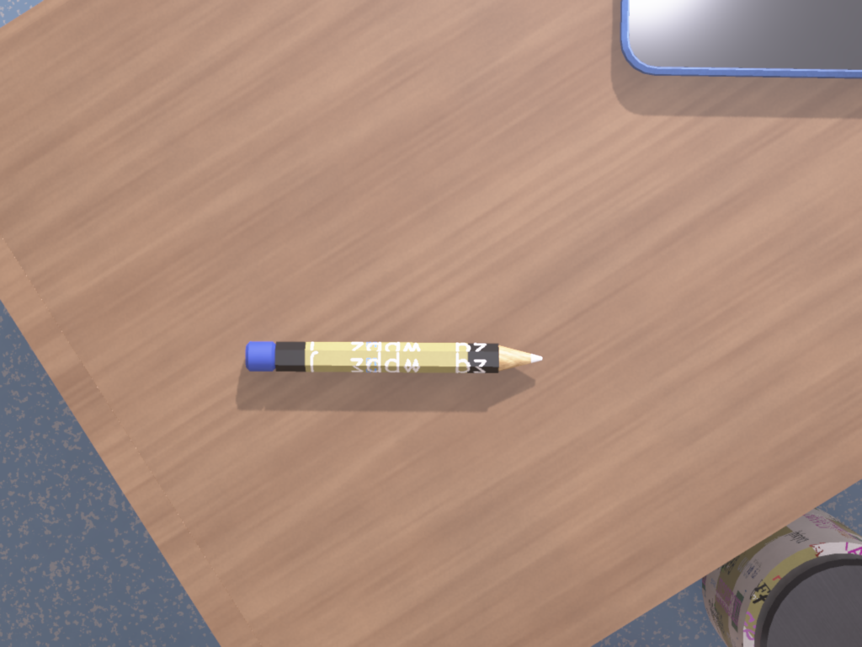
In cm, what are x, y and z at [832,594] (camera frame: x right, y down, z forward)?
(13.6, 9.2, 62.8)

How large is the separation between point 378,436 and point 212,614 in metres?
0.073

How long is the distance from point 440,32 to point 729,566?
26.0cm

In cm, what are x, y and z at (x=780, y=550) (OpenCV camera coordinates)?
(12.5, 8.1, 66.1)

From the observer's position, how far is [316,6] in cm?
54.8

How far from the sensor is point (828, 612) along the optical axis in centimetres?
62.8

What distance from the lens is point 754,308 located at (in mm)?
552

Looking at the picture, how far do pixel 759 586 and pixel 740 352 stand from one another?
0.129m

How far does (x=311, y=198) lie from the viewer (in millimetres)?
551

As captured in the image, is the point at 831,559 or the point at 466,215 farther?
the point at 831,559

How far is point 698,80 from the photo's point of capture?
549 mm

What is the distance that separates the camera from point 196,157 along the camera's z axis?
1.805ft

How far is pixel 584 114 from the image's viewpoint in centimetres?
54.9

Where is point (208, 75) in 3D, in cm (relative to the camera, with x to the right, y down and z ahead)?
(-6.6, -7.3, 54.9)

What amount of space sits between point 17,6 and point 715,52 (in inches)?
12.81

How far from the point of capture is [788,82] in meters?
0.549

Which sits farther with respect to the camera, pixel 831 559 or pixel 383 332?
pixel 831 559

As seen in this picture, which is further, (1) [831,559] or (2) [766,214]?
(1) [831,559]

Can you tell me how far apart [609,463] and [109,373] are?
0.152m

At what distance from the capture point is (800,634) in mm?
629

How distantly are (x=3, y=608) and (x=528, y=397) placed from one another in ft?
0.989
